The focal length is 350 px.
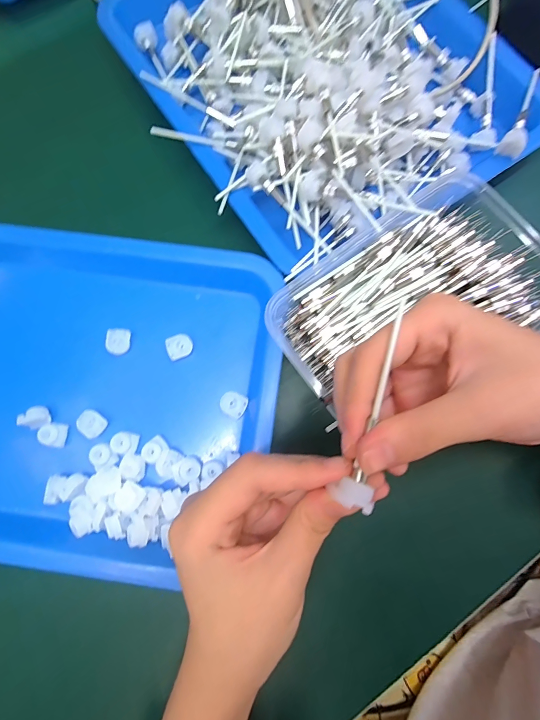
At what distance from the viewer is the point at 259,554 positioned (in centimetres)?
15.5

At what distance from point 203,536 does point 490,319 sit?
15.4cm

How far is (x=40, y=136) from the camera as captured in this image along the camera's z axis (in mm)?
376

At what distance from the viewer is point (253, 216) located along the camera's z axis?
0.857ft

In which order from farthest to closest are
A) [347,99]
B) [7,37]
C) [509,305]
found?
[7,37]
[347,99]
[509,305]

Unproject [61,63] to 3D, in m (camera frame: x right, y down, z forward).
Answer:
(-0.224, -0.319, 0.377)

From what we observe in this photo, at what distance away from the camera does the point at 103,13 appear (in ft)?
1.006

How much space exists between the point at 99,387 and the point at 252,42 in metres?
0.312

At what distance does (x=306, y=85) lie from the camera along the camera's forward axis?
0.863 feet

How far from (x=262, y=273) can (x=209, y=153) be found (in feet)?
0.354

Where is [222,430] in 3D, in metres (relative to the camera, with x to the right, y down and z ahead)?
(-0.036, 0.053, 0.264)

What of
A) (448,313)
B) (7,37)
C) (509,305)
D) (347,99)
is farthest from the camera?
(7,37)

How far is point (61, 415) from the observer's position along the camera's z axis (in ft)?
0.855

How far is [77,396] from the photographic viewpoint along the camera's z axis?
0.269 meters

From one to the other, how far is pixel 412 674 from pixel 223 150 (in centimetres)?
51.6

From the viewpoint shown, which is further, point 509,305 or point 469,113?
point 469,113

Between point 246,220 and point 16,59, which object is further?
point 16,59

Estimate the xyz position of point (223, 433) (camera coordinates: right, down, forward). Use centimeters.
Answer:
(-3.5, 5.5, 26.3)

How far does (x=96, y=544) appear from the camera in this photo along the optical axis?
0.225m

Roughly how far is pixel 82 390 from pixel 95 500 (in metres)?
0.084

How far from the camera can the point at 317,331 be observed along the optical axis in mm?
225

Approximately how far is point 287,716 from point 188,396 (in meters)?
0.216

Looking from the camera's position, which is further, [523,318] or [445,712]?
[445,712]
